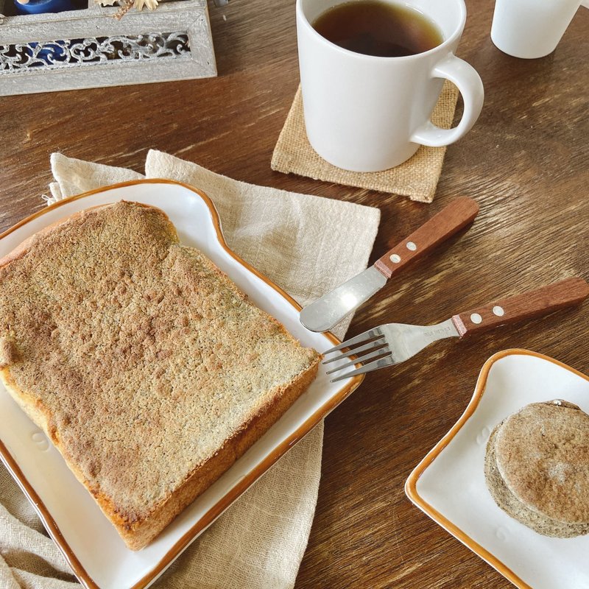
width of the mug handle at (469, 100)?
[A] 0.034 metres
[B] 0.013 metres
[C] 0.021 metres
A
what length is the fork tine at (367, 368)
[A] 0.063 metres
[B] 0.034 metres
B
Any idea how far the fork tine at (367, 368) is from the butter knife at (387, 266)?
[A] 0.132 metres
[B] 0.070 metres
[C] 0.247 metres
B
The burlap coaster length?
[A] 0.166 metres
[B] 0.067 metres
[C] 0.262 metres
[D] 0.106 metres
D
